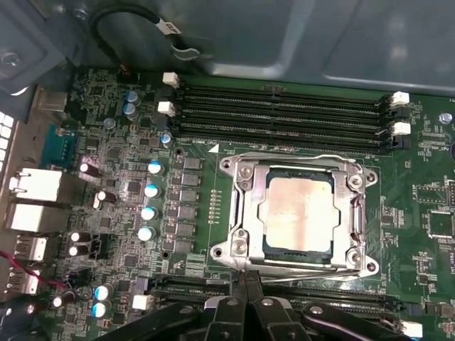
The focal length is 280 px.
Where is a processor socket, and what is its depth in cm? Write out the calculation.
Pixel: (297, 219)
Endpoints: (230, 210), (365, 219)
Size in pixels = √((365 − 230)² + (219 − 210)²) = 135 px
Real size ≈ 8.3 cm
Depth = focal length × real size / size in pixels = 280 × 8.3 / 135 = 17.2 cm
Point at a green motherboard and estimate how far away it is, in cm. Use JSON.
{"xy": [411, 200], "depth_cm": 18.0}
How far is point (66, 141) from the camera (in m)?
0.18
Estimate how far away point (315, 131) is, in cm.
18.6
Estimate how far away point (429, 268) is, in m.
0.17
